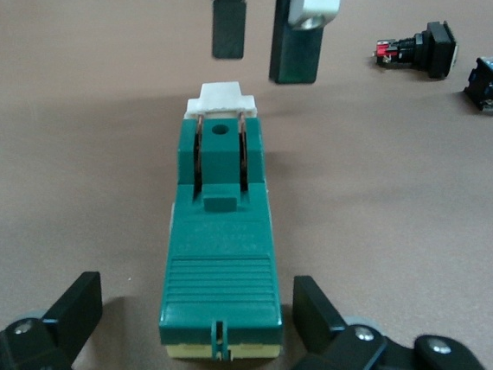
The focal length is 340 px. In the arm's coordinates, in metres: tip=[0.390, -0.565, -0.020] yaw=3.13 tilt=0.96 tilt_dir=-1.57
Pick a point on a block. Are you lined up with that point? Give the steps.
Block: pixel (220, 240)
Going straight down, the gripper lands at: (197, 292)
Gap right in the image ≈ 0.013 m
Gap up in the image ≈ -0.002 m
Image right, in the arm's axes = (cos(yaw), sin(yaw)) = (cos(3.13), sin(3.13)) = (-1.000, 0.012)
Image up, in the arm's axes = (-sin(yaw), cos(yaw)) = (-0.012, -1.000)
Move = gap right · image right + gap up · image up = 0.013 · (-1.000, 0.012) + (-0.002) · (-0.012, -1.000) = (-0.013, 0.002) m
New position = tip + move = (0.390, -0.565) + (-0.013, 0.002) = (0.377, -0.563) m
Length of the move = √((-0.013)² + 0.002²) = 0.013 m
Lined up (within 0.02 m)? 0.013 < 0.02, so yes
